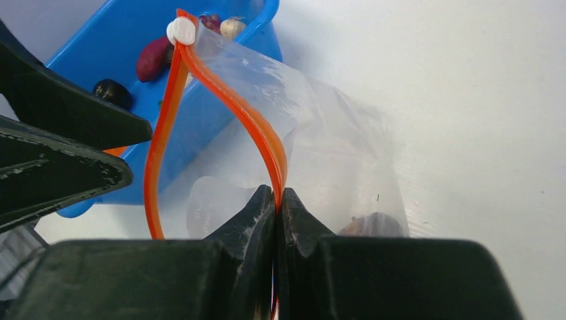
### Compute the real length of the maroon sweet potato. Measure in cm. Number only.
7.7

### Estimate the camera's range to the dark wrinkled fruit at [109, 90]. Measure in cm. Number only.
52.5

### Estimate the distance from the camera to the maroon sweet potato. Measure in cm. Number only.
52.3

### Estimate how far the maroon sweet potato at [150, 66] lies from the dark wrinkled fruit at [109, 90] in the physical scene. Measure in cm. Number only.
8.9

